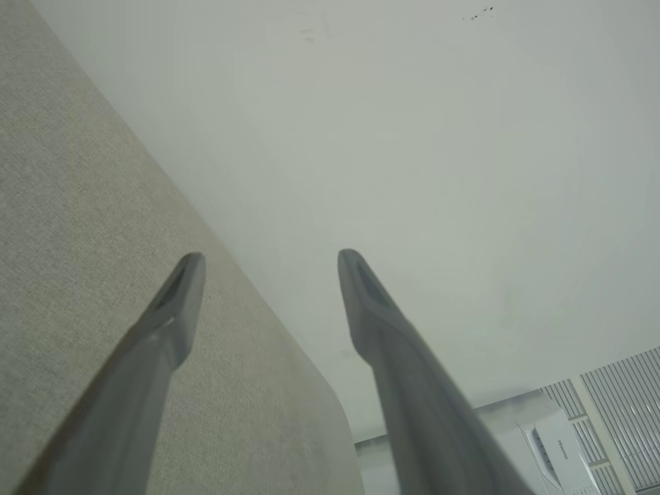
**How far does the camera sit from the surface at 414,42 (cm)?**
55.0 cm

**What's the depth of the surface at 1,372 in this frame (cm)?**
14.1 cm

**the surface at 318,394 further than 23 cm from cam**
Yes

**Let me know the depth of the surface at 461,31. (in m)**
0.556 m

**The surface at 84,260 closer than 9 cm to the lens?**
No

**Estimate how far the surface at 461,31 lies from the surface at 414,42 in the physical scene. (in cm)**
7.9 cm

